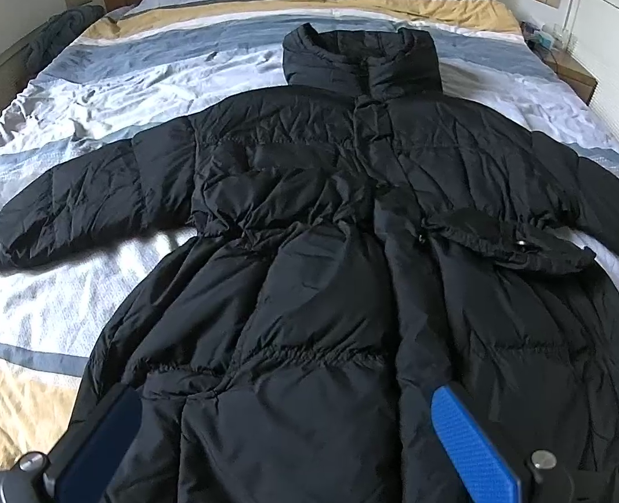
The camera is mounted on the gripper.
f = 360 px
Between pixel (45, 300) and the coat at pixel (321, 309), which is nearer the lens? the coat at pixel (321, 309)
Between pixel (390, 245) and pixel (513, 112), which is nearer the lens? pixel (390, 245)
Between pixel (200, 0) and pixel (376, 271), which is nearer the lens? pixel (376, 271)
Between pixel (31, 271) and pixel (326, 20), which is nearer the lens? pixel (31, 271)
